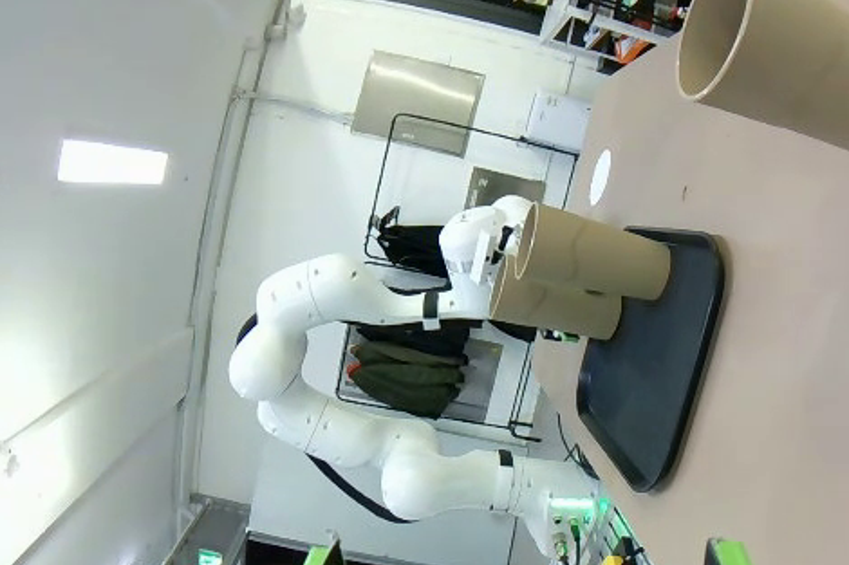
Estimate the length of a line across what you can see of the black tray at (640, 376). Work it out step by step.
Actual size: about 26.5 cm
Edges: (614, 460), (685, 231)
Size in pixels = sqrt((685 - 614)^2 + (460 - 231)^2) = 240 px
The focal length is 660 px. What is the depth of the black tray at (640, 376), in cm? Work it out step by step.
Depth = focal length * actual size / size in pixels = 660 * 26.5 / 240 = 72.9 cm
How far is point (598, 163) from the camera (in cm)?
109.2
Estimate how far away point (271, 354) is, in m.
1.03
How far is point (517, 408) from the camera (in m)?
4.68
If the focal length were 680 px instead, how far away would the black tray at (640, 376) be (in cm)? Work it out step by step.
Depth = focal length * actual size / size in pixels = 680 * 26.5 / 240 = 75.1 cm
